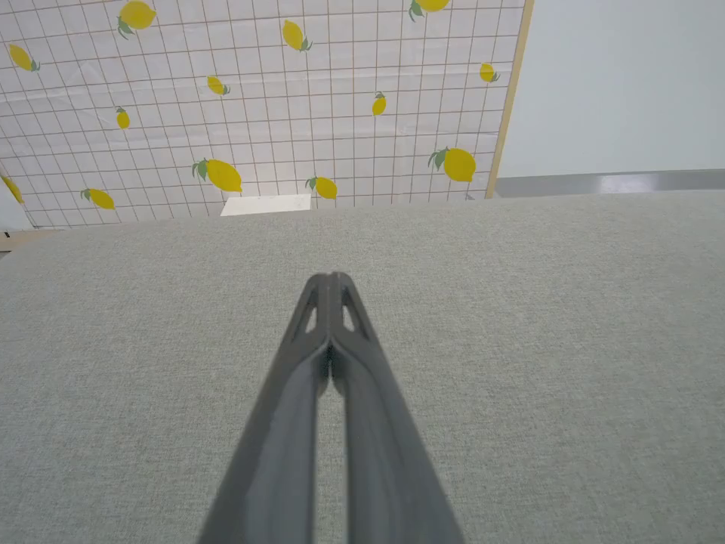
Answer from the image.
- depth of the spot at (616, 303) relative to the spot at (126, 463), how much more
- roughly 108 mm
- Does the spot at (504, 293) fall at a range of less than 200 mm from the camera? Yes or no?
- no
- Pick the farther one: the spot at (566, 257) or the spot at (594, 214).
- the spot at (594, 214)
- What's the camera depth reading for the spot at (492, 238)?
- roughly 384 mm
